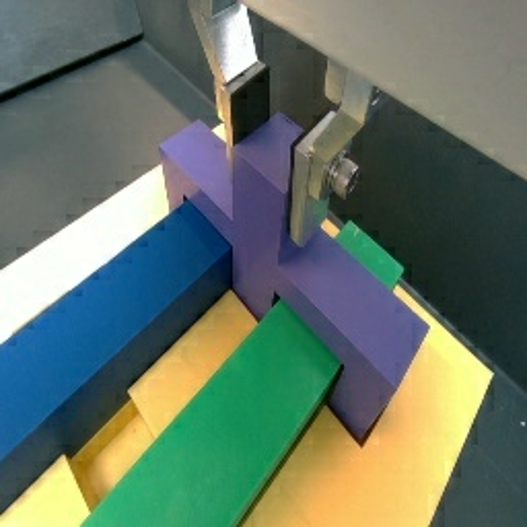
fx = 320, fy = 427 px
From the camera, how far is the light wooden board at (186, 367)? 0.168 m
